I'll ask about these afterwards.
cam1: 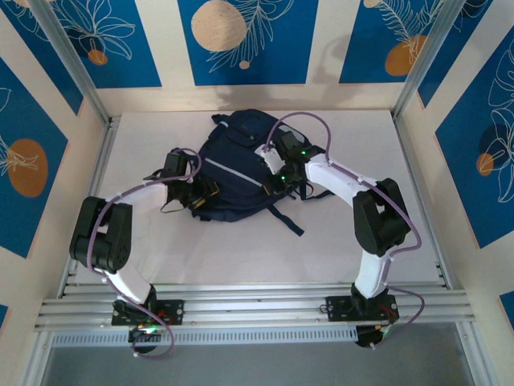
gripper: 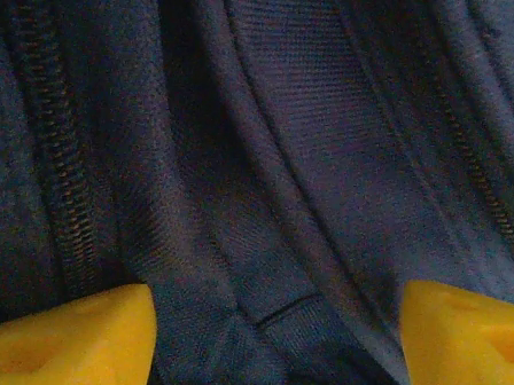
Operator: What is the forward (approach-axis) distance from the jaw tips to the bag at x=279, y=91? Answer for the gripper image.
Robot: 0.9 cm
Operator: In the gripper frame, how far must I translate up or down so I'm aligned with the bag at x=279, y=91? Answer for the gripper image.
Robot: 4.3 cm up
